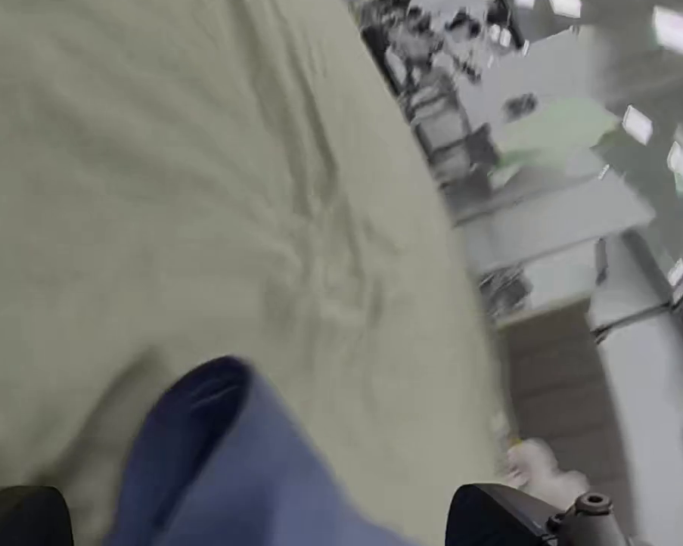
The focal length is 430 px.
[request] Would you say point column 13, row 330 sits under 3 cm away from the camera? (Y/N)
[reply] N
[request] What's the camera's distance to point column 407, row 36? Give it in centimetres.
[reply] 373 cm
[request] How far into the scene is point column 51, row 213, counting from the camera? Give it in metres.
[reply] 0.09 m
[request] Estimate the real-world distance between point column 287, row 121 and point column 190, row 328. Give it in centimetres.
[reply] 18 cm
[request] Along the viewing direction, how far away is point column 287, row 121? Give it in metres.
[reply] 0.27 m
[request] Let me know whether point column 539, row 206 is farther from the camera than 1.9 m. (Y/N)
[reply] Y
